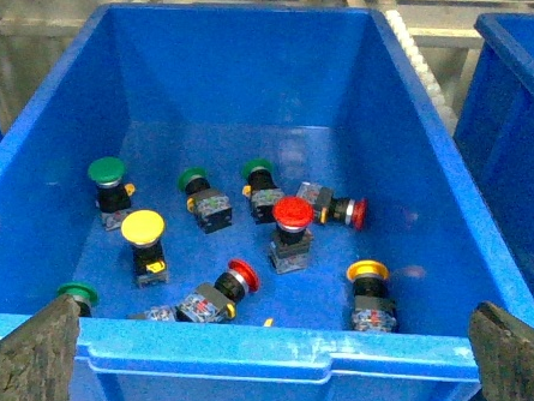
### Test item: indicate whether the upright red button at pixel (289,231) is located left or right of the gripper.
Right

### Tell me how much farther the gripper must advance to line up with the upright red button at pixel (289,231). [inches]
Roughly 12.6 inches

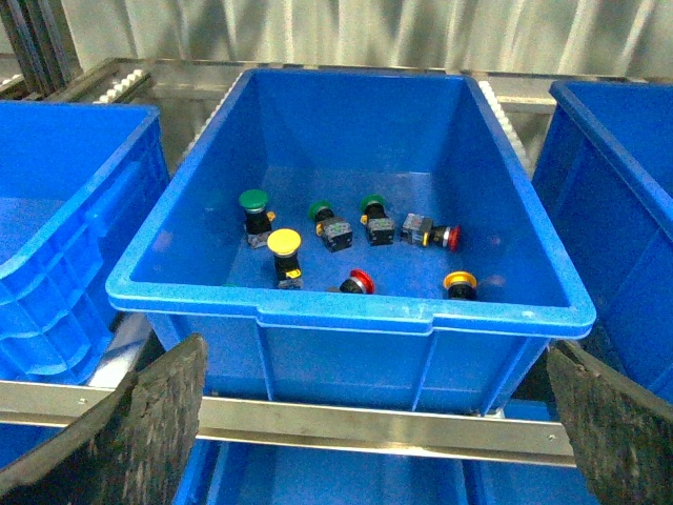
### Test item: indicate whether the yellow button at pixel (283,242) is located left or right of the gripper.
Left

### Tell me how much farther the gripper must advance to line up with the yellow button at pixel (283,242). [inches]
Roughly 14.9 inches

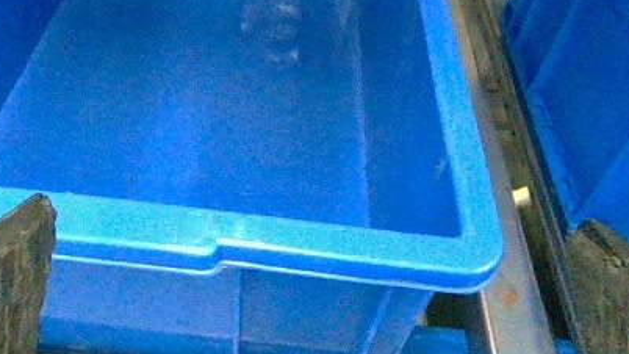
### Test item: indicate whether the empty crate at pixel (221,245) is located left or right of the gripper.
Left

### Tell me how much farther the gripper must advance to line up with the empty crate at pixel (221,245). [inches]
Roughly 4.1 inches

